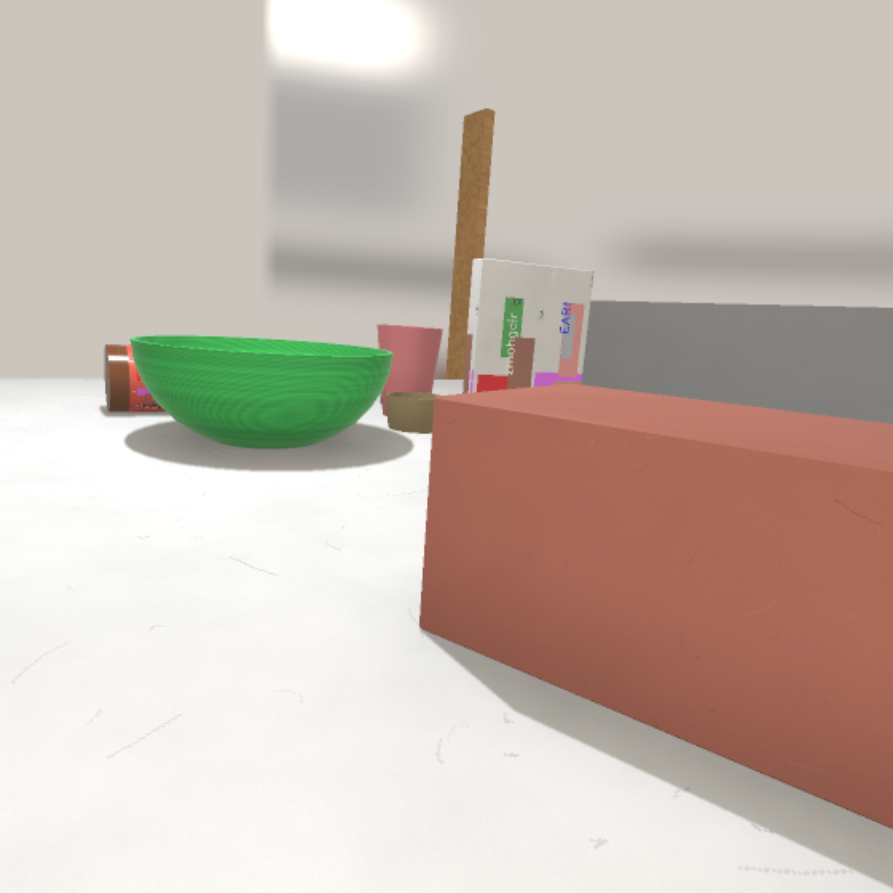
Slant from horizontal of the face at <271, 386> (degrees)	71
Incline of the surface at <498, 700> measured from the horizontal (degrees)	0
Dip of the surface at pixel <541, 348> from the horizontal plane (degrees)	90
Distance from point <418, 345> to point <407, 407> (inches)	3
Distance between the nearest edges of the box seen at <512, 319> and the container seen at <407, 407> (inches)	1
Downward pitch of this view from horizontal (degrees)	11
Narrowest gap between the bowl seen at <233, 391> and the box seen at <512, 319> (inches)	4
